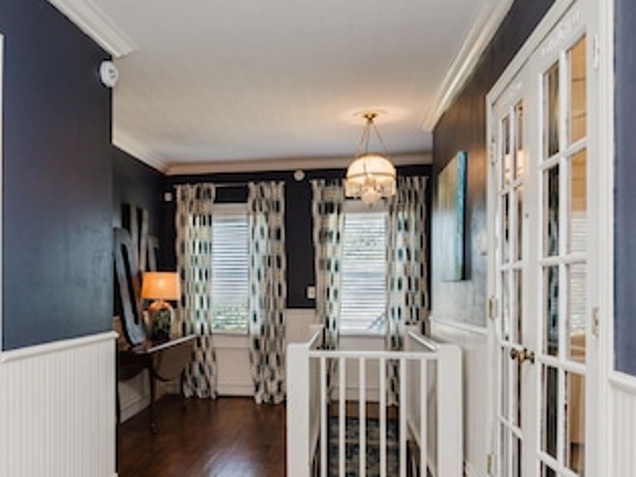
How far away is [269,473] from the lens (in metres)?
3.91

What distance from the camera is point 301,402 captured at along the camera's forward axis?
3.68 m

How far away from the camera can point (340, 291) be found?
6.65 m

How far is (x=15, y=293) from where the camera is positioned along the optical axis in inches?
89.3

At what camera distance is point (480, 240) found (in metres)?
3.57

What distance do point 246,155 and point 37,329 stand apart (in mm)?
4145

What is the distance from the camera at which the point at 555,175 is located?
2359 millimetres

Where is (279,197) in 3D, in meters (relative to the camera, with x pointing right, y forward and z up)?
(-0.42, 6.72, 0.41)

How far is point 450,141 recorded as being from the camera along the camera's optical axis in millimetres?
4640

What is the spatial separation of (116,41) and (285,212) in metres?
3.70

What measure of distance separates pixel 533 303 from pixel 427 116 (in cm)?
287

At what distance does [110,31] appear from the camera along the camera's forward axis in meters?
3.13

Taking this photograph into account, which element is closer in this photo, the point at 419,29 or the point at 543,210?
the point at 543,210

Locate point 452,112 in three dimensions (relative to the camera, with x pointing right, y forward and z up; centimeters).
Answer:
(85, 456, 82)

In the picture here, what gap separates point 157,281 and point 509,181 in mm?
3618

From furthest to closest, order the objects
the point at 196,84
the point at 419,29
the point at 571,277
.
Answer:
the point at 196,84, the point at 419,29, the point at 571,277

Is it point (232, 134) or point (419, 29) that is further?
point (232, 134)

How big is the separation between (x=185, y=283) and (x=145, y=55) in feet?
11.4

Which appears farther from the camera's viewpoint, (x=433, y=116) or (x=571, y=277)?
(x=433, y=116)

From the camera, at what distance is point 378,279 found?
6696mm

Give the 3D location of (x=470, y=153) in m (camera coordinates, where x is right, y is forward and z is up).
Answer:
(0.83, 3.91, 0.47)

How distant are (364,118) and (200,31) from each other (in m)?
2.10

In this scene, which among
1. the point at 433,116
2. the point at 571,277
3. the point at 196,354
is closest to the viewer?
the point at 571,277
